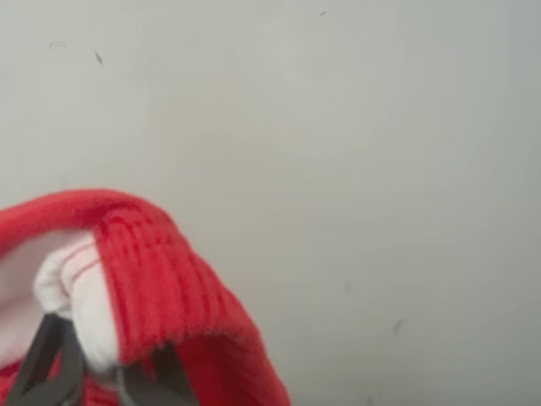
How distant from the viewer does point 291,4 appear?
0.34m

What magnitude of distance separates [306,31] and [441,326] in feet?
0.71

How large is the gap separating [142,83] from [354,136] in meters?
0.14

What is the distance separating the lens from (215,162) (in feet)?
1.30

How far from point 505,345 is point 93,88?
0.32m

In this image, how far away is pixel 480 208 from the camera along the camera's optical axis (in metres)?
0.37

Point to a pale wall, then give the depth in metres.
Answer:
(312, 59), 0.350 metres

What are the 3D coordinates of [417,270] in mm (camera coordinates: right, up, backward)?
(92, -45, -403)

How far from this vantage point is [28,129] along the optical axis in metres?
0.42

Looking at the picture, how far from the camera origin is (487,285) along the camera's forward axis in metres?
0.40

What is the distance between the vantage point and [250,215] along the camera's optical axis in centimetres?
41.0

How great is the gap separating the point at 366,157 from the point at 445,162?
0.04 metres

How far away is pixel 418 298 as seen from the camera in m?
0.41

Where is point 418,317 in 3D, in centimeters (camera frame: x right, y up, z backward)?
(9.8, -7.9, -42.0)

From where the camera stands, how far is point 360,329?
43.8 centimetres
